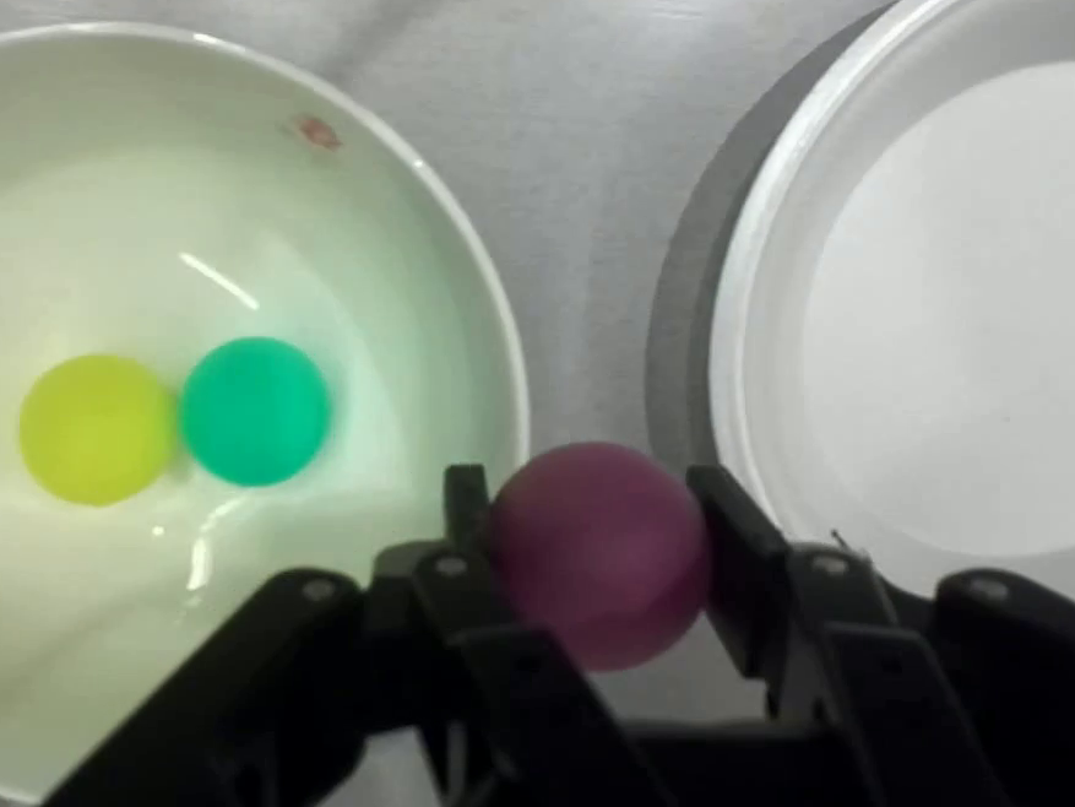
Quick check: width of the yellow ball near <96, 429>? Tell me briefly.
Close to 3.9 cm.

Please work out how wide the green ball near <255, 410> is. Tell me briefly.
About 4.0 cm across.

